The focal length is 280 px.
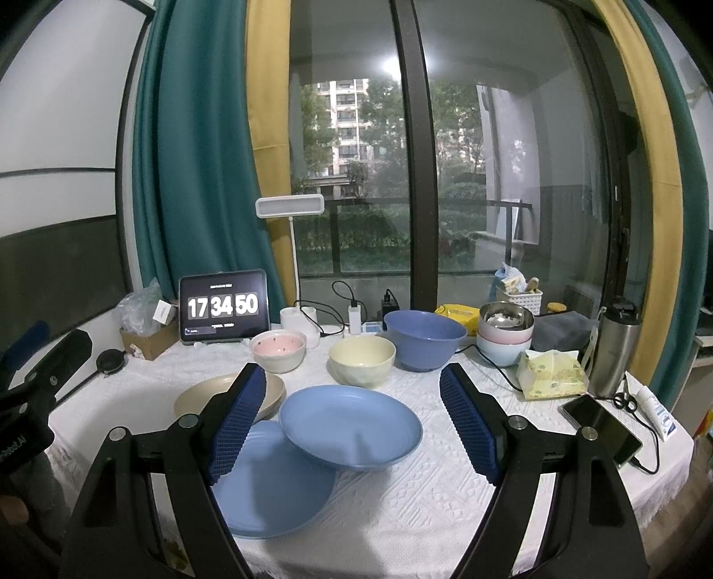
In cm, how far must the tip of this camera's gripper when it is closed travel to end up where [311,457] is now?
22.5

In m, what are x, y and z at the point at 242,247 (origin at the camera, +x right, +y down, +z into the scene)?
(-0.291, -0.112, 0.674)

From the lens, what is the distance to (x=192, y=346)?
0.615 meters

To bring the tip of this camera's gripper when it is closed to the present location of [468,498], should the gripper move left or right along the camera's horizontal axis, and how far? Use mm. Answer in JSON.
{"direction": "right", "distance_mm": 131}

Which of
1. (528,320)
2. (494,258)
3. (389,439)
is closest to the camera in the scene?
(389,439)

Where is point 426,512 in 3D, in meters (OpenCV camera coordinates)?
(0.080, 0.245, 0.220)

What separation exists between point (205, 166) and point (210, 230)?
0.179 meters

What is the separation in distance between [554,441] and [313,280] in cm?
81.8

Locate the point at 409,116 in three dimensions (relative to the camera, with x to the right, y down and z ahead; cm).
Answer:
(15.6, -48.2, 64.1)

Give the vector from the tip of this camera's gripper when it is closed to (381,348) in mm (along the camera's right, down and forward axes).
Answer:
(53, 74, 392)

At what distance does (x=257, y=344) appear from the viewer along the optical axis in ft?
1.821

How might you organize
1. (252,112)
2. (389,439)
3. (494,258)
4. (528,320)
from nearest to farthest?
1. (389,439)
2. (528,320)
3. (252,112)
4. (494,258)

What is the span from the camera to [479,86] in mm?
609

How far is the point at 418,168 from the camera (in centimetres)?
67.8

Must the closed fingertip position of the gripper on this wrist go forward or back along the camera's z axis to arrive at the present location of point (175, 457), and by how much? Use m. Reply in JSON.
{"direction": "back", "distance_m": 0.076}

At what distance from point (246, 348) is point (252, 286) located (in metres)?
0.162

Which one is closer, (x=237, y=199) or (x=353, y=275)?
(x=237, y=199)

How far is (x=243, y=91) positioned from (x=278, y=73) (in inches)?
4.16

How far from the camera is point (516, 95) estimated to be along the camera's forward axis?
60.8cm

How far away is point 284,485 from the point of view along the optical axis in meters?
0.266

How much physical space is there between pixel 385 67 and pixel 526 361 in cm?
86.8

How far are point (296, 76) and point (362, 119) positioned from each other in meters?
0.262

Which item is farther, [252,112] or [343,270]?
[343,270]

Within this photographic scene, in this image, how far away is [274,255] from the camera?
676 mm

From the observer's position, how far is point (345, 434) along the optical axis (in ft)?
1.154

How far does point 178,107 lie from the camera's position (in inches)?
20.30

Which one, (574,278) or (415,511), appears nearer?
(415,511)
